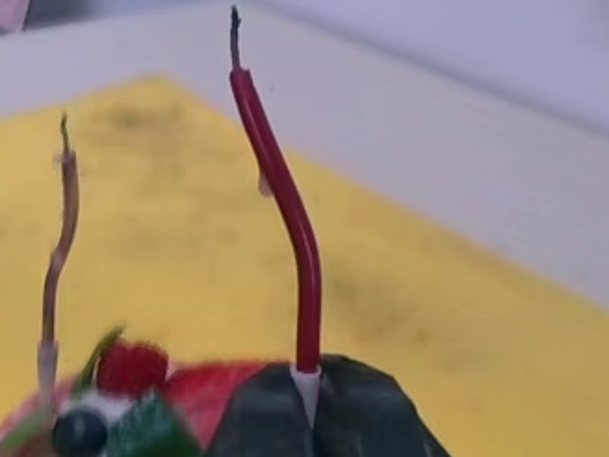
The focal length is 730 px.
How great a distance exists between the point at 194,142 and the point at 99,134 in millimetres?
67

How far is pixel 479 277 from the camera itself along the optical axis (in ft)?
1.326

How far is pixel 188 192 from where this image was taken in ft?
1.471

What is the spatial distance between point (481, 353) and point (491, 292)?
0.054 meters

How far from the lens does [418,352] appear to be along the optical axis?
34.3 centimetres

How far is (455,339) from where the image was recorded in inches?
13.97

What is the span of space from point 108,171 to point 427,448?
1.359 feet

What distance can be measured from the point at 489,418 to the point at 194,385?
18.4 cm

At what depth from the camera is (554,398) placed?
1.078 feet

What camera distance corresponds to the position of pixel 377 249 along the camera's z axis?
0.415 metres

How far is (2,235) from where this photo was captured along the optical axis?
388mm

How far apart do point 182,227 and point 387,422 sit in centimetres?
34.2

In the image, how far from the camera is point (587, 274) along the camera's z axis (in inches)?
17.46

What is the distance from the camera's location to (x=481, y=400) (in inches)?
12.63

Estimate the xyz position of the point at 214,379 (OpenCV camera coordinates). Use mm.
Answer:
(-21, 35, 164)

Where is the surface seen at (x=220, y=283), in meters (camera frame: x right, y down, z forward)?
(-0.043, 0.029, 0.367)

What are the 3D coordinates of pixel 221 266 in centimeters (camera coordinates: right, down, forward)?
(-4.4, 2.1, 38.0)

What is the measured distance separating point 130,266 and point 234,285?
0.056 meters
